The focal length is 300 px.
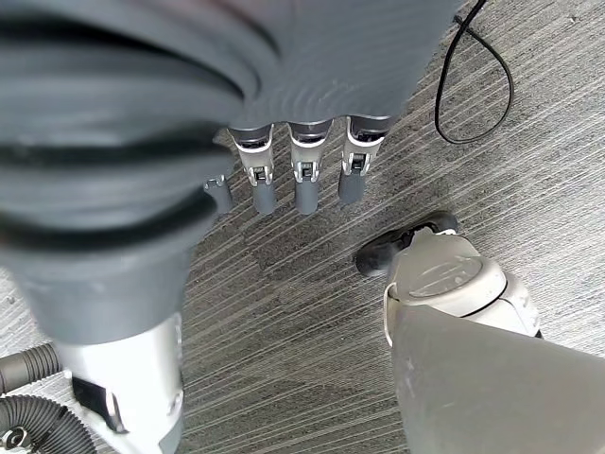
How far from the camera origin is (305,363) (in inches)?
25.56

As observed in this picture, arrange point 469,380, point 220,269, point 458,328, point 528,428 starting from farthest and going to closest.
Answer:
point 220,269, point 458,328, point 469,380, point 528,428

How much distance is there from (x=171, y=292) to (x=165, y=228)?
0.017m

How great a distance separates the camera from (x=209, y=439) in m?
0.769

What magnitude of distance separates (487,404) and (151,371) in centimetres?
13.4

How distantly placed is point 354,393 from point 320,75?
2.236ft

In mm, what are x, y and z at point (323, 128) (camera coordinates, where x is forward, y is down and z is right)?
(139, -53, 17)

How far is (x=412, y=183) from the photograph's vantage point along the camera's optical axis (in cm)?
52.2

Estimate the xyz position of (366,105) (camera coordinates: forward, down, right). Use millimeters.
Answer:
(98, -45, 26)

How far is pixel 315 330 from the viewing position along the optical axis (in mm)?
627

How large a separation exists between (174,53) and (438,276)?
0.857 feet

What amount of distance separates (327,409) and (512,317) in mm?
552

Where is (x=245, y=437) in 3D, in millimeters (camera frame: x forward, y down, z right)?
(734, 483, -104)

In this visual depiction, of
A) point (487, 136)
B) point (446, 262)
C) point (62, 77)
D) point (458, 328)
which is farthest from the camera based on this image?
point (487, 136)

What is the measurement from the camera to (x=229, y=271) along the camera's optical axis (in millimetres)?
654

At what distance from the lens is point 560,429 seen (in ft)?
0.324

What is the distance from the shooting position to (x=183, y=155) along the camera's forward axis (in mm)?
53

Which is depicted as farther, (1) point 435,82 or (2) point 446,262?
(1) point 435,82

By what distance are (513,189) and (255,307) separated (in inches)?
20.69

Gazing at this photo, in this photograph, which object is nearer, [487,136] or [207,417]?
[487,136]

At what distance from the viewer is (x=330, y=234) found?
22.75 inches

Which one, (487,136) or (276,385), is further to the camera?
(276,385)

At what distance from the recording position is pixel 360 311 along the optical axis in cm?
59.2
